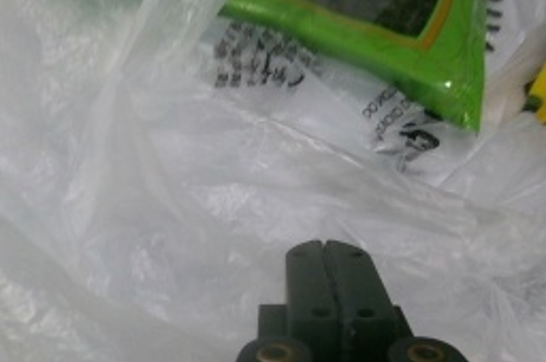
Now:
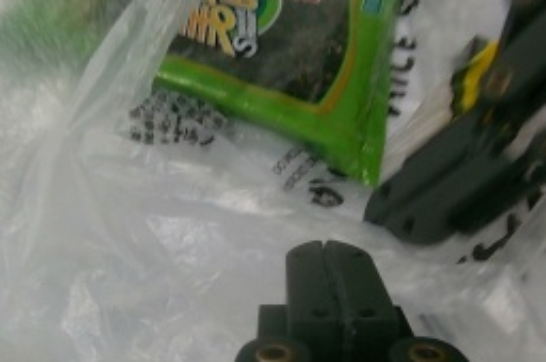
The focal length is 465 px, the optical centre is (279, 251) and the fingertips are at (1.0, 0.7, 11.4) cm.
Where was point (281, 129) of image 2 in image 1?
[374, 67]
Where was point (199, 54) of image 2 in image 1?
out of view
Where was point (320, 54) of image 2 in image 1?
out of view
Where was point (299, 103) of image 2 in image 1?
[395, 36]
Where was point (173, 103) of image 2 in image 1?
[259, 39]
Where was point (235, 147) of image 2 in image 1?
[326, 88]
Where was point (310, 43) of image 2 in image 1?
out of view
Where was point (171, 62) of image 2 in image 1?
out of view
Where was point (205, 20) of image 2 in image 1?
out of view
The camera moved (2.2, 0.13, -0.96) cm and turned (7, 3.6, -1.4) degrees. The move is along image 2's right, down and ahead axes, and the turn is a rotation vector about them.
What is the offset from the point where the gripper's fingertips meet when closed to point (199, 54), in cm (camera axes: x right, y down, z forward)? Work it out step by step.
Same point in image 1: out of view, so can't triangulate
Estimated depth ≈ 16.2 cm
Right of the camera = (x − centre x) × depth ÷ focal length = (199 − 279) × 16.2 ÷ 465 = -2.8 cm
Down from the camera = (y − centre y) × depth ÷ focal length = (54 − 251) × 16.2 ÷ 465 = -6.9 cm
From the fingertips = (right, down, depth) − fingertips = (-2.8, -6.9, 16.2) − (1.0, 0.7, 11.4) = (-3.8, -7.6, 4.8) cm
Between the fingers? no
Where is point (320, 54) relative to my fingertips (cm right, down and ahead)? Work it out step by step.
Same point in image 1: out of view, so can't triangulate
Estimated depth ≈ 17.0 cm
Right of the camera = (x − centre x) × depth ÷ focal length = (320 − 279) × 17.0 ÷ 465 = 1.5 cm
Down from the camera = (y − centre y) × depth ÷ focal length = (54 − 251) × 17.0 ÷ 465 = -7.2 cm
From the fingertips = (right, down, depth) − fingertips = (1.5, -7.2, 17.0) − (1.0, 0.7, 11.4) = (0.5, -7.9, 5.6) cm
Between the fingers? no
